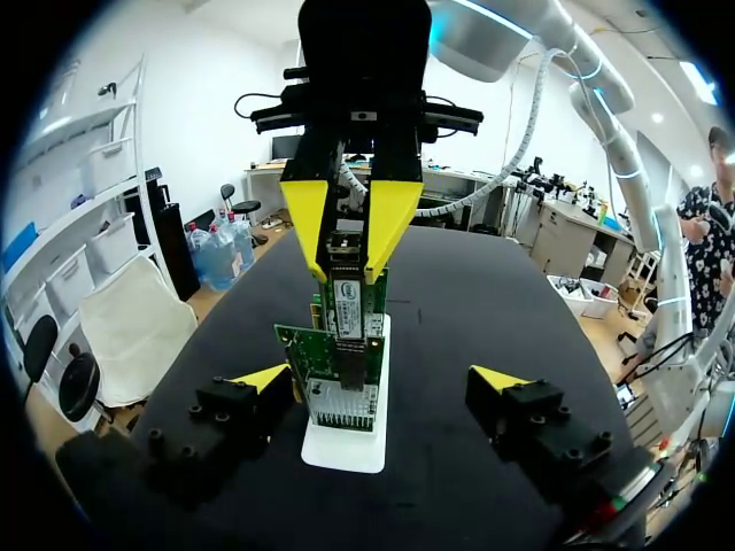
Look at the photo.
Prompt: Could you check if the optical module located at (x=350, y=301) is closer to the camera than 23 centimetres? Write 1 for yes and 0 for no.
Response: 1

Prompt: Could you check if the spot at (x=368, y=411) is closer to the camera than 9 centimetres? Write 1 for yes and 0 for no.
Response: 0

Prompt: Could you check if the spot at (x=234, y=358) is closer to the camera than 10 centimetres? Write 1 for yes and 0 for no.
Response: 0

